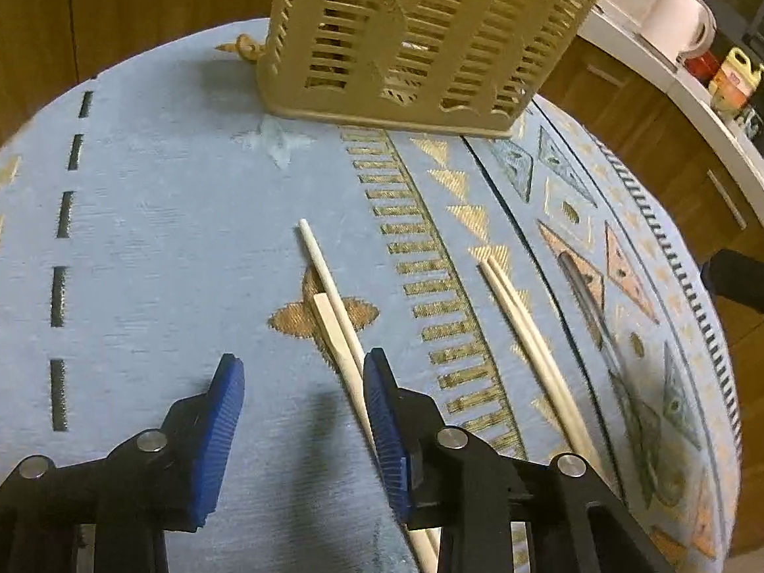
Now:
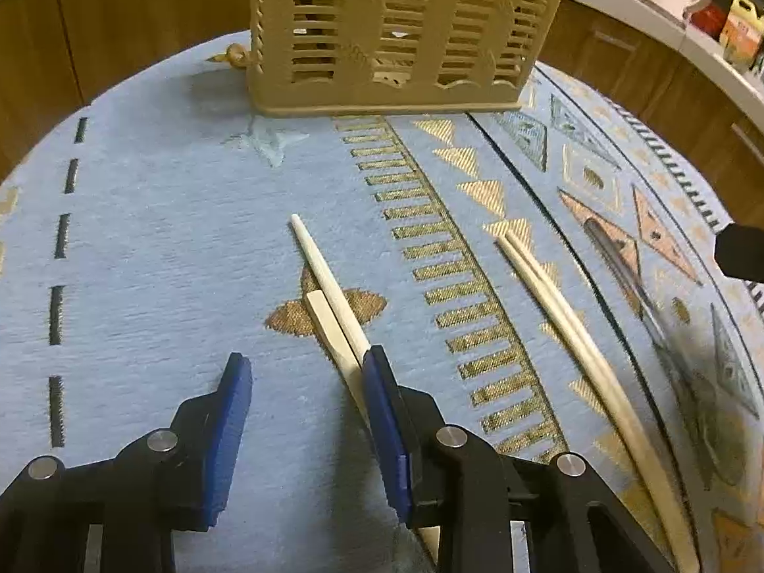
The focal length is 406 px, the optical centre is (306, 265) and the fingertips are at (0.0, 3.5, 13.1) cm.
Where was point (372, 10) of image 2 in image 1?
[394, 31]
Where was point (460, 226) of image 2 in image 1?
[448, 247]
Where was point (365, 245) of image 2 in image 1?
[362, 257]
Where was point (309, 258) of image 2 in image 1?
[315, 262]
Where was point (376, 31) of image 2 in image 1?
[393, 51]
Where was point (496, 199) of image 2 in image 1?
[482, 224]
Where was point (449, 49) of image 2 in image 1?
[457, 76]
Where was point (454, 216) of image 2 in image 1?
[443, 236]
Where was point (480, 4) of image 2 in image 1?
[494, 39]
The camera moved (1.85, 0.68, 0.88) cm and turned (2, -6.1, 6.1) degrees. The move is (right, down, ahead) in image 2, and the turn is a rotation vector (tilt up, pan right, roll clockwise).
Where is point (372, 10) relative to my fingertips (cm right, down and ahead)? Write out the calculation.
Match in image 1: (394, 31)
Lens distortion: noticeable, but triangulation still works here
Corrected for the turn = (394, 31) rotated by (-2, 6.1, -6.1) degrees = (413, 34)
Shift in x = 413 - 372 = 41 px
Pixels from centre = 413 - 306 = 107 px
Depth = (focal length * move right - pixels from centre * move ahead) / shift = (406 * 1.85 - 107 * 0.88) / 41 = (751.1 - 94.16) / 41 = 656.94 / 41 = 16.0 cm
Right of the camera ~ 3.1 cm
Down from the camera ~ -11.8 cm
Offset = (right, down, depth) - fingertips = (3.1, -11.8, 16.0) - (0.0, 3.5, 13.1) = (3.1, -15.3, 2.9) cm
Would closing now pinch that exact spot? no
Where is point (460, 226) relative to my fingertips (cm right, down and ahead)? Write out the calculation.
Match in image 1: (448, 247)
Lens distortion: small
Corrected for the turn = (448, 247) rotated by (-2, 6.1, -6.1) degrees = (496, 243)
Shift in x = 496 - 460 = 36 px
Pixels from centre = 496 - 306 = 190 px
Depth = (focal length * move right - pixels from centre * move ahead) / shift = (406 * 1.85 - 190 * 0.88) / 36 = (751.1 - 167.2) / 36 = 583.9 / 36 = 16.2 cm
Right of the camera ~ 6.5 cm
Down from the camera ~ -1.6 cm
Offset = (right, down, depth) - fingertips = (6.5, -1.6, 16.2) - (0.0, 3.5, 13.1) = (6.5, -5.1, 3.1) cm
Would closing now pinch that exact spot? no
